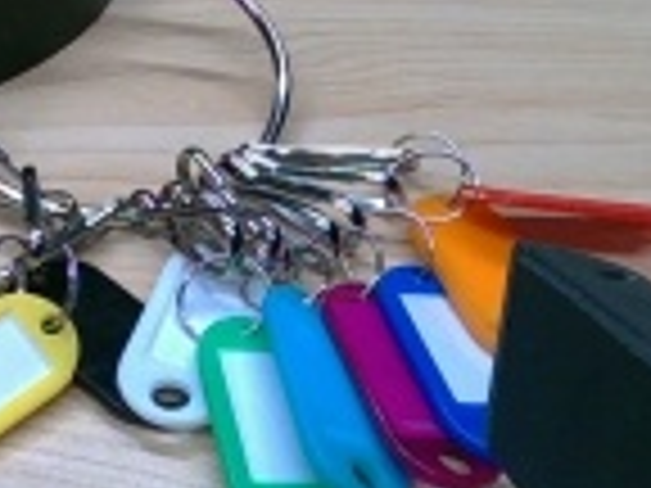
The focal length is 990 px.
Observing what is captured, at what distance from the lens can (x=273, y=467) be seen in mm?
155

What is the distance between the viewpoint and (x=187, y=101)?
245 millimetres

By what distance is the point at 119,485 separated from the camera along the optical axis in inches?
6.28

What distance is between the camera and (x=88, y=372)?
17.1 cm

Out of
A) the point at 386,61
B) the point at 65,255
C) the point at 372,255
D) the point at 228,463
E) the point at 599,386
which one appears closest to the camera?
the point at 599,386

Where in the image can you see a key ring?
[106,74]

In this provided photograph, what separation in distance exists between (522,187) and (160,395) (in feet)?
0.317

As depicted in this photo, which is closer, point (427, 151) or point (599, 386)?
point (599, 386)

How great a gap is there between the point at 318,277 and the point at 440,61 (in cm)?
9.0

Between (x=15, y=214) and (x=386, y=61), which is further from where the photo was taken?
(x=386, y=61)

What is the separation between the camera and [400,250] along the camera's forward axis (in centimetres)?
20.4

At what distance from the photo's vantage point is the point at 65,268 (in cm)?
18.0

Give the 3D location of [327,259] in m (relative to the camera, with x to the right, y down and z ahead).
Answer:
(0.000, 0.003, 0.194)

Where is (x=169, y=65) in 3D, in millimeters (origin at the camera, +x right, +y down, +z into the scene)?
(-41, -47, 256)

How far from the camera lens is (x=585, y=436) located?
3.64 inches

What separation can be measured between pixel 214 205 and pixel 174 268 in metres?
0.015

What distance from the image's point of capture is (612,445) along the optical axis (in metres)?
0.089

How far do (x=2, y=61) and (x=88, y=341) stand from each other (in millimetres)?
103
